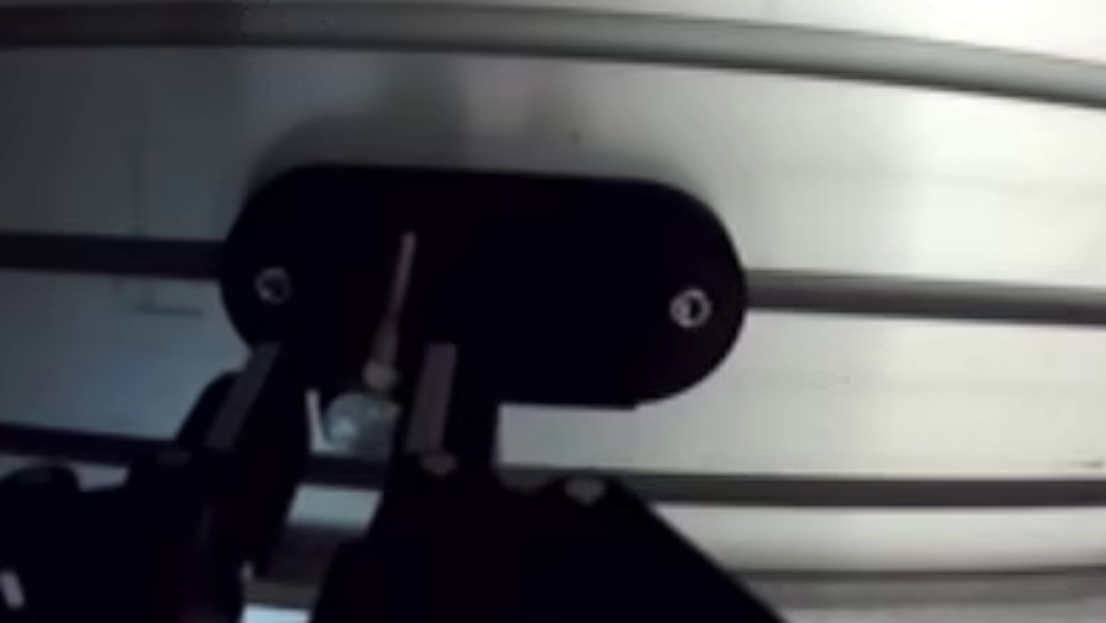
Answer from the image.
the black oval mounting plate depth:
20.9 cm
